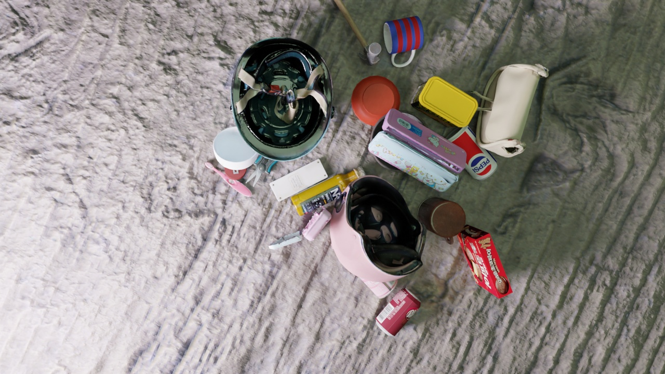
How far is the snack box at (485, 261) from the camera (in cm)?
115.9
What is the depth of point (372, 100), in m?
1.13
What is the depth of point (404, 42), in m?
1.10
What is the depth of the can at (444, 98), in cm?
113.4
